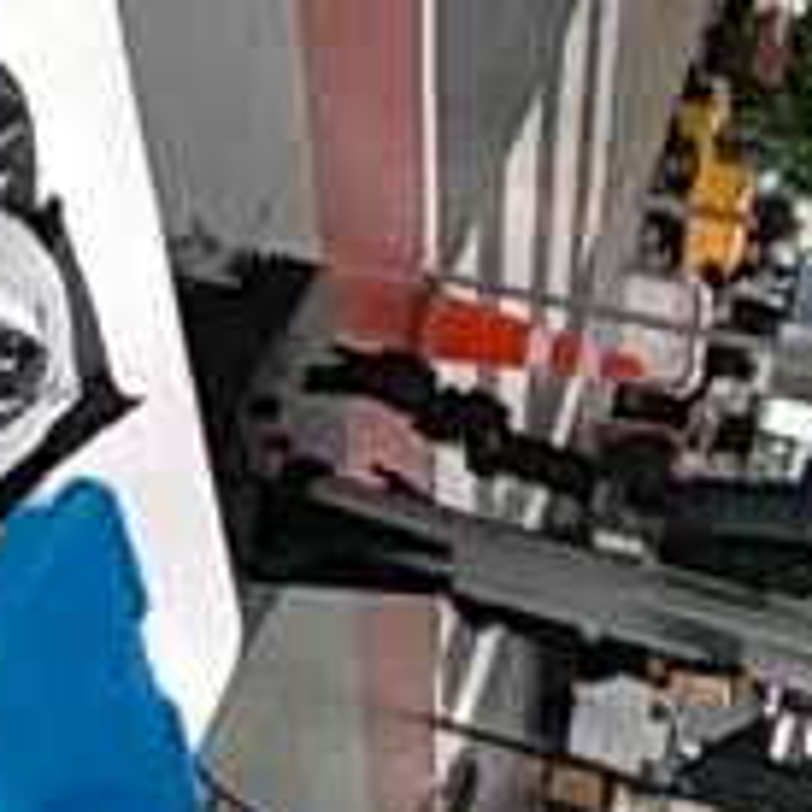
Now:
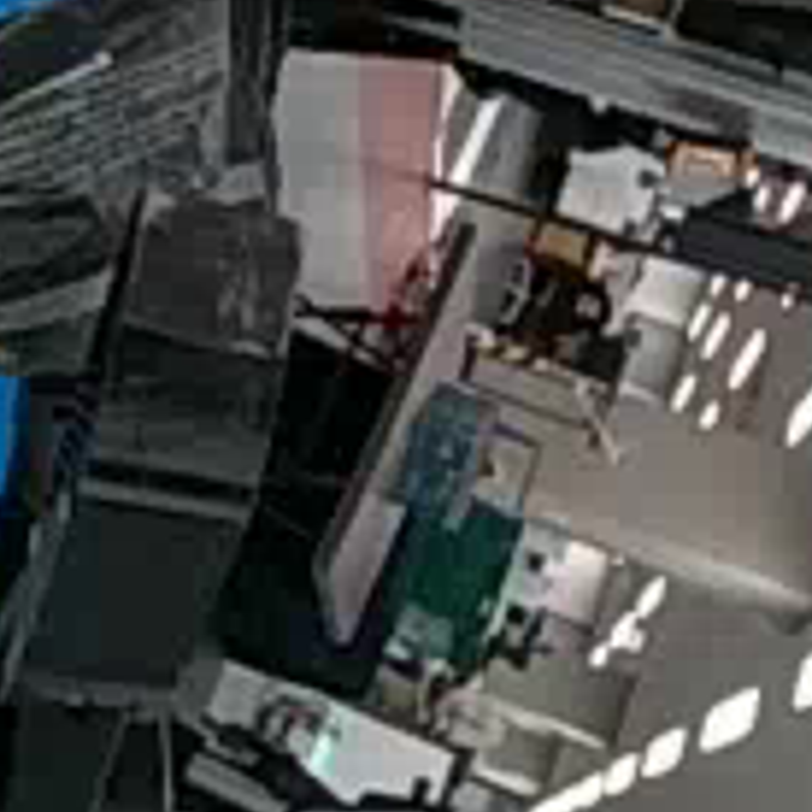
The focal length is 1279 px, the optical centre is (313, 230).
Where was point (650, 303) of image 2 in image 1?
out of view
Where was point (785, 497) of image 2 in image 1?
out of view
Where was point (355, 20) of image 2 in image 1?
[351, 556]
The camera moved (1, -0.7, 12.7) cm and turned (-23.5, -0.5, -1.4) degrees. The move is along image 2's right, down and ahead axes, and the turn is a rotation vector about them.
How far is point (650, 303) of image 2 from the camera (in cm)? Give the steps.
In image 1: out of view, so can't triangulate
Depth by eye ≈ 927.3 cm
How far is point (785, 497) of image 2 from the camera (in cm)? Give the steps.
In image 1: out of view, so can't triangulate
Depth by eye ≈ 661.6 cm
